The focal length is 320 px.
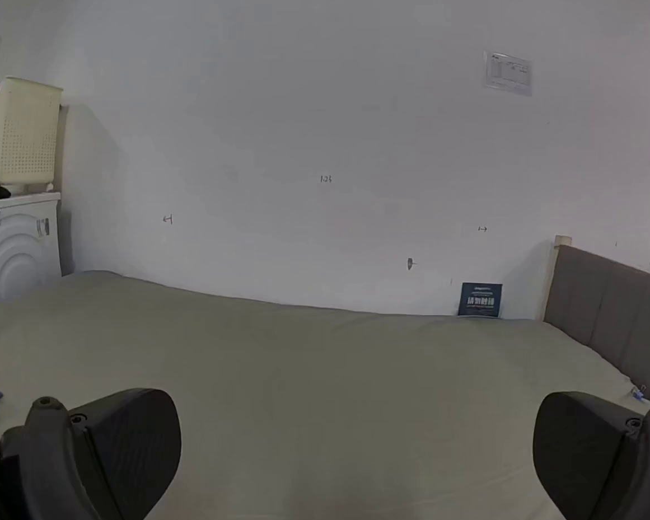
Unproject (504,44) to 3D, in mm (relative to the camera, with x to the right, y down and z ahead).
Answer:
(695, -854, 924)

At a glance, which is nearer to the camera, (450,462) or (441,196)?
(450,462)

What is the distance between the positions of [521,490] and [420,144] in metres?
1.06

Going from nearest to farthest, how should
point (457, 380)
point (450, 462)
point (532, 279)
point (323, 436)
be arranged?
point (450, 462)
point (323, 436)
point (457, 380)
point (532, 279)

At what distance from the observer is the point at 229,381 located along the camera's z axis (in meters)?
0.67

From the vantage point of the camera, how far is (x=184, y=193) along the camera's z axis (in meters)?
1.18

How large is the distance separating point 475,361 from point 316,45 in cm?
119.4

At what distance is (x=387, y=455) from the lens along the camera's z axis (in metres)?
0.48

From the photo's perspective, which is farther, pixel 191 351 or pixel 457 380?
pixel 191 351

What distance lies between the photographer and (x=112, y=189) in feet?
3.96

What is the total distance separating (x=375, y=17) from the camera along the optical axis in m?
0.96

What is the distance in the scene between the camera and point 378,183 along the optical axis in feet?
3.62

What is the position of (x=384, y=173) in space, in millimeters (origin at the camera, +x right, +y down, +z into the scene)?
(210, -310, 1093)

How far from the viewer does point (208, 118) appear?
1107 mm

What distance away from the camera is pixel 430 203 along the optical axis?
1.10 m

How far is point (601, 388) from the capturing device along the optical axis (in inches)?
21.31

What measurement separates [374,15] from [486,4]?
482 mm

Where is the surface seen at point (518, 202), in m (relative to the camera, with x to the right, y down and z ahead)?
(0.747, -0.215, 1.064)

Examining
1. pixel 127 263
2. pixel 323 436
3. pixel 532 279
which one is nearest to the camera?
pixel 323 436

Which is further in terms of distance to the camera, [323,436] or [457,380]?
[457,380]

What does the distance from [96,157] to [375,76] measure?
4.185ft

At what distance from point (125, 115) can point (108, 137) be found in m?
0.13

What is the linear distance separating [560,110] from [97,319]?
1.85m
